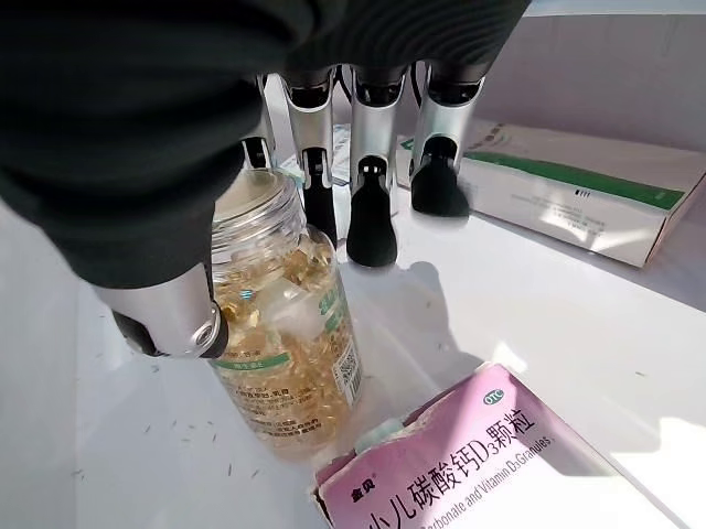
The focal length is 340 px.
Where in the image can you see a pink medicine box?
(474, 463)

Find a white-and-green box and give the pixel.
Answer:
(563,186)

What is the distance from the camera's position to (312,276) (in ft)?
0.39
